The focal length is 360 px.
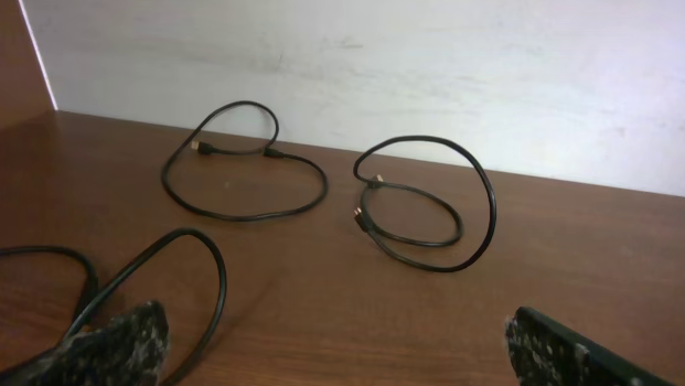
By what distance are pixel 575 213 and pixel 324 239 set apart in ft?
1.252

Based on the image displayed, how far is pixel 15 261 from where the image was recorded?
1.054 ft

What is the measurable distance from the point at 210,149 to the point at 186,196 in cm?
13.4

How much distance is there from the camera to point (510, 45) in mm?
528

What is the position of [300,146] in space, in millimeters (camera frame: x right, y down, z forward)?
(-72, -81, 620)

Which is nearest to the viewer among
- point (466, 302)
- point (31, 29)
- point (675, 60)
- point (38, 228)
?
point (466, 302)

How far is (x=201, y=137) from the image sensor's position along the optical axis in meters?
0.611

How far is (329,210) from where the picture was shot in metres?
0.455

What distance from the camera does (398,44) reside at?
54.3cm

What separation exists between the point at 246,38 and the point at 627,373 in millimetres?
602

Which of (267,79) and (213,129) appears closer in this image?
(267,79)

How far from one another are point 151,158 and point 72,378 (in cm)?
52.0

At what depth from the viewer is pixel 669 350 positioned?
0.315 m

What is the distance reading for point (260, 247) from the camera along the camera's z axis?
0.376 metres

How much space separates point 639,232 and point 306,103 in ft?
1.738

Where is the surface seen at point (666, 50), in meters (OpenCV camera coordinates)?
(0.468, -0.206, 0.510)

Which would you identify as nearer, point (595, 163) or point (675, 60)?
point (675, 60)

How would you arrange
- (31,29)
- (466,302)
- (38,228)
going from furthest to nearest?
(31,29) → (38,228) → (466,302)

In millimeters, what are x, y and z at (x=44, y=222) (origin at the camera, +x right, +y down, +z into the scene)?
(-311, 31, 373)

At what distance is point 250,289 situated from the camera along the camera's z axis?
1.065ft

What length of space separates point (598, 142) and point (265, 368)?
61.6 cm

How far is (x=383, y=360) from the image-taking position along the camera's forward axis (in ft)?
0.909

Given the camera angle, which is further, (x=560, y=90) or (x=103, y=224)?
(x=560, y=90)
